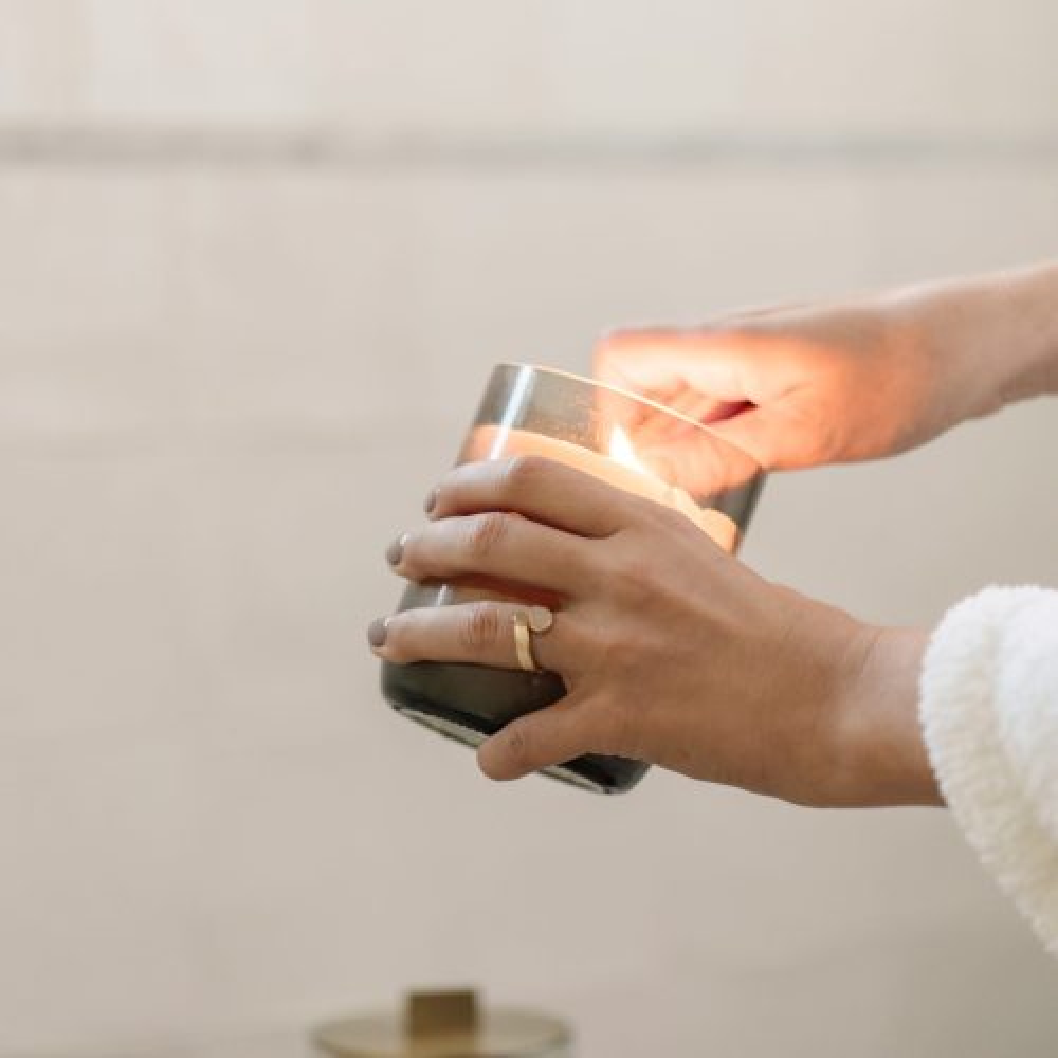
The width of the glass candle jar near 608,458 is 3.3 inches.
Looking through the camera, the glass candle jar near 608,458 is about 34.8 inches away.
